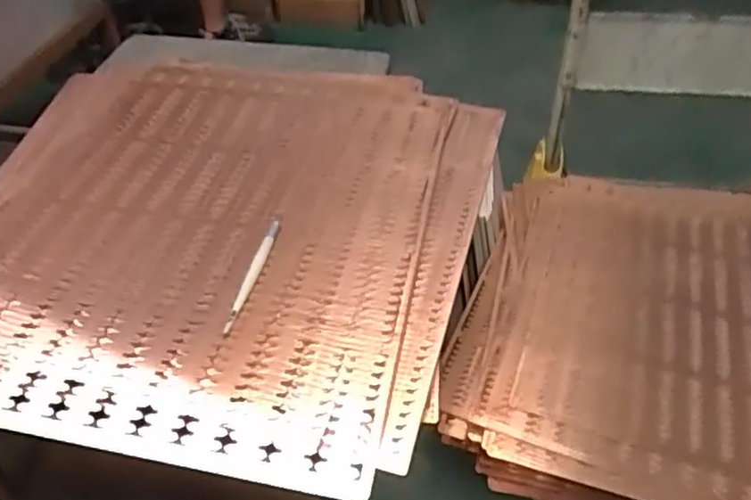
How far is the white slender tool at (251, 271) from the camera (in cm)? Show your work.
Edge pixels: (279, 220), (223, 333)
Actual size across the line of sight ≈ 11.0 cm
Size in pixels = √((279 - 223)² + (333 - 220)²) = 126 px
Focal length ≈ 660 px
Depth = focal length · actual size / size in pixels = 660 · 11.0 / 126 = 57.6 cm
